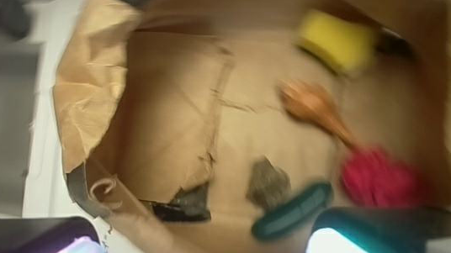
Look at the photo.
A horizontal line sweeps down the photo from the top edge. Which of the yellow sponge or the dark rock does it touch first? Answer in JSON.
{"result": "the yellow sponge"}
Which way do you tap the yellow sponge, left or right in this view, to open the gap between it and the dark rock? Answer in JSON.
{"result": "right"}
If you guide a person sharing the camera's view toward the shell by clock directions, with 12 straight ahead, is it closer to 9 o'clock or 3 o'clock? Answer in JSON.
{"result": "3 o'clock"}
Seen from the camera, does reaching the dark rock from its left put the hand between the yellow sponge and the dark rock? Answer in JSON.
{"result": "no"}
